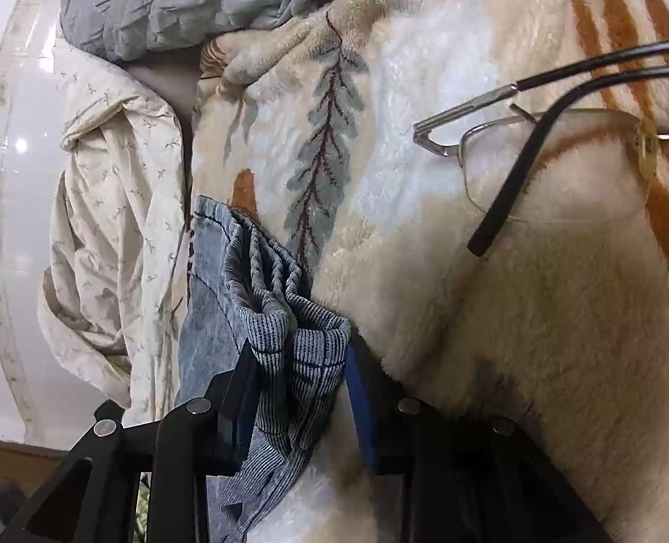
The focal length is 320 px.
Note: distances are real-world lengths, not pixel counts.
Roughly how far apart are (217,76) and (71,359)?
0.595 m

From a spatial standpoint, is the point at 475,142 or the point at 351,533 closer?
the point at 475,142

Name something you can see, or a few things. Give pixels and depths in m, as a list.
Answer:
- leaf-patterned blanket (562,333): 0.058 m
- jeans (206,328): 0.233 m
- bunched ribbed hem (273,282): 0.140 m

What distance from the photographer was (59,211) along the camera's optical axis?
0.420 meters

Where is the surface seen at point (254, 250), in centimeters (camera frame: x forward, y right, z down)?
(15.2, -3.9, -1.0)

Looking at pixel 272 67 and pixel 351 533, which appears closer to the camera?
pixel 351 533

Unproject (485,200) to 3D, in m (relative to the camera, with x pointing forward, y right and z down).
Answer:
(0.070, 0.037, -0.017)

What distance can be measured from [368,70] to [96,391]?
135.8 cm

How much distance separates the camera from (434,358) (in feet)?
0.285

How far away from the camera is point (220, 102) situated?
0.347 meters

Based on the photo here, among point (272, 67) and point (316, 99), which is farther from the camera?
point (272, 67)

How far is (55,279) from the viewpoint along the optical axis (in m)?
0.442

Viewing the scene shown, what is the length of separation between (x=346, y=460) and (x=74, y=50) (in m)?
0.600

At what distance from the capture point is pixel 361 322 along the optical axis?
0.116m

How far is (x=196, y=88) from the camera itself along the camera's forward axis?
0.356 meters

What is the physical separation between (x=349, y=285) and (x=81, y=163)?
0.548 m

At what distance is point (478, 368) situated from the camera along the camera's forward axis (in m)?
0.076

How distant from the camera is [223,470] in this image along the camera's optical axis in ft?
0.211
